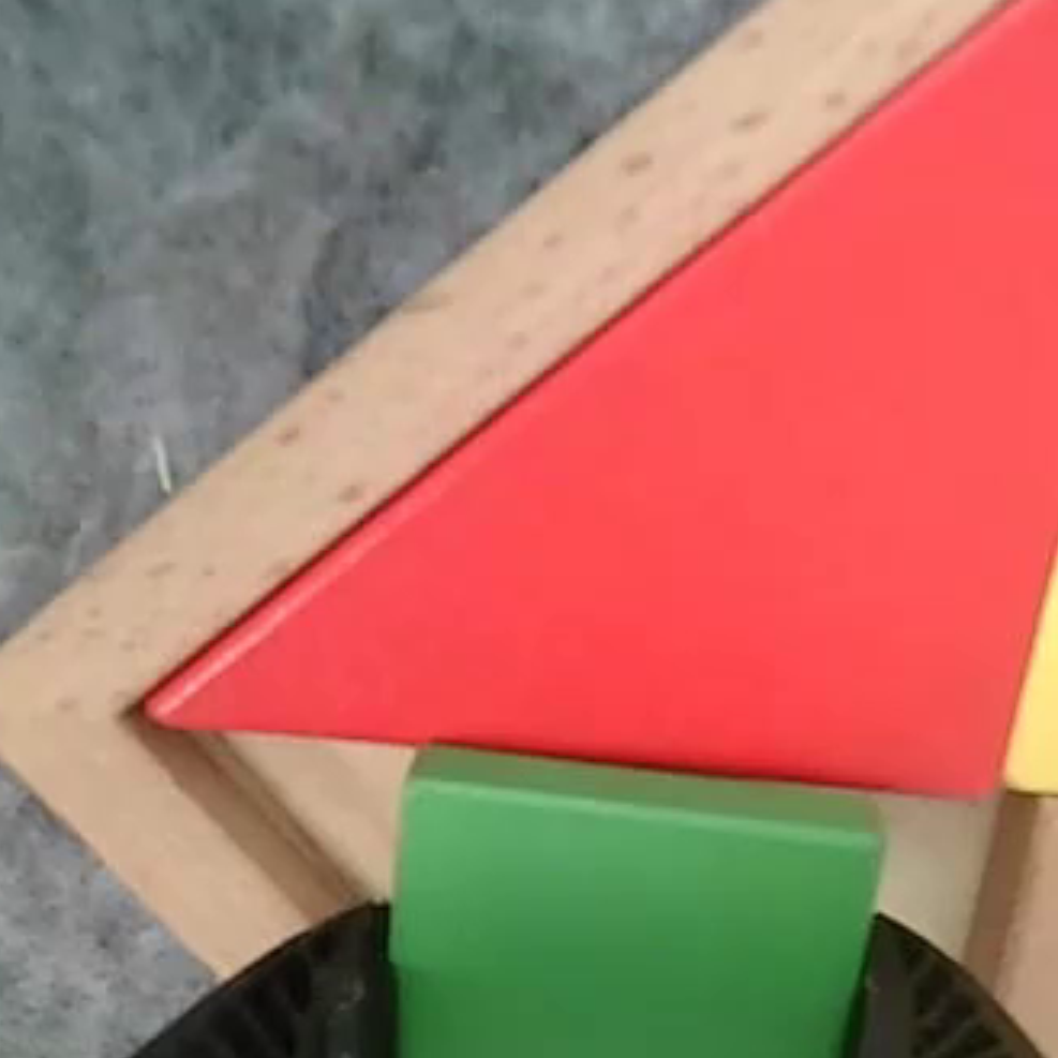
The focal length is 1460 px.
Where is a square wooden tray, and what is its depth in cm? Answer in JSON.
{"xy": [451, 348], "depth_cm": 11.7}
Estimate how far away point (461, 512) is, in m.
0.121
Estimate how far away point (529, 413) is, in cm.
11.8
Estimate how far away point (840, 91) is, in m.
0.111
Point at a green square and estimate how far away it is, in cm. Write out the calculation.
Pixel: (628, 943)
Opposite edges: (392, 966), (849, 1017)
Span in the image = √((849 - 392)² + (1017 - 966)²) = 460 px
True span ≈ 3.6 cm
Depth = focal length × true span / span in the image = 1460 × 3.6 / 460 = 11.4 cm
